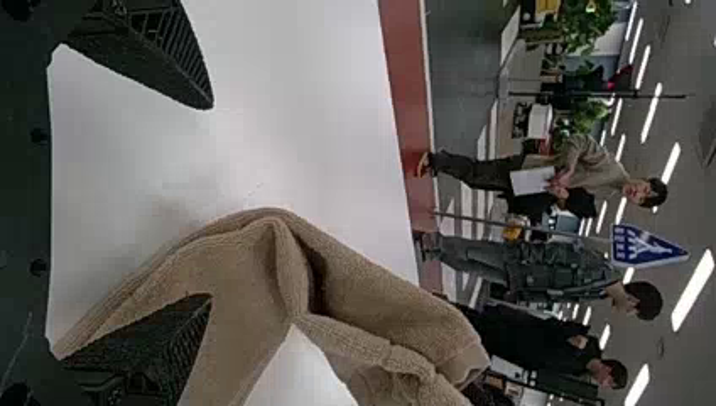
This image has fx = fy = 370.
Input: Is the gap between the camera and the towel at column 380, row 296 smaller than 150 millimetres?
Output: No
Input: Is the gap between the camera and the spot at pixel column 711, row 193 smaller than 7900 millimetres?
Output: Yes
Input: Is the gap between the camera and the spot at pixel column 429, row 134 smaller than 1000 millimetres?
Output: No
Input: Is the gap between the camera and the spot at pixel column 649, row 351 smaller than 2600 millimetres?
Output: No
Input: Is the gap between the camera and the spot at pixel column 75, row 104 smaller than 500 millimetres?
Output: Yes
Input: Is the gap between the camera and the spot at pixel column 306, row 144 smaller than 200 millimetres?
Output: No
